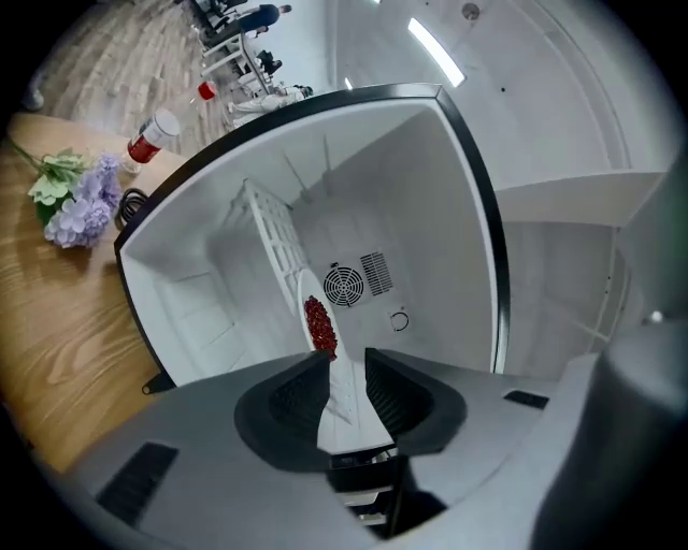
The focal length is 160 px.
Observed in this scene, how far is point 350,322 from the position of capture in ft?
1.104

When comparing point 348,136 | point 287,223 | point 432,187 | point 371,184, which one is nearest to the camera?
point 348,136

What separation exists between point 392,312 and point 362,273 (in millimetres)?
109

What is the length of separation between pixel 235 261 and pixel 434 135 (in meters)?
0.378

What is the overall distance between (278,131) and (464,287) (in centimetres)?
23.5

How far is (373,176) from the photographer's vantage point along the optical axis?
240 mm

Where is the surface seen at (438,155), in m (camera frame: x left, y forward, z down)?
(-0.088, 0.122, -0.112)

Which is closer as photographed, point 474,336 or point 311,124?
point 311,124

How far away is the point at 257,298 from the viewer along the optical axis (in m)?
0.314

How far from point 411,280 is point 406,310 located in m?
0.072

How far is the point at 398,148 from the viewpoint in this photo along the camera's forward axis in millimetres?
156

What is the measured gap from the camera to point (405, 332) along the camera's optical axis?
0.346 metres

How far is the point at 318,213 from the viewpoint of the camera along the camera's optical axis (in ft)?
0.977

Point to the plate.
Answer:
(342,378)

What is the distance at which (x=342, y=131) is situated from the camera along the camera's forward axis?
118 millimetres

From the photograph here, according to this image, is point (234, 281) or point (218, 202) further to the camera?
point (234, 281)

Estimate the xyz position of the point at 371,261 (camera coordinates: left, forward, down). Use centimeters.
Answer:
(-5.1, 32.1, -2.3)

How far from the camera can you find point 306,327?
150 mm
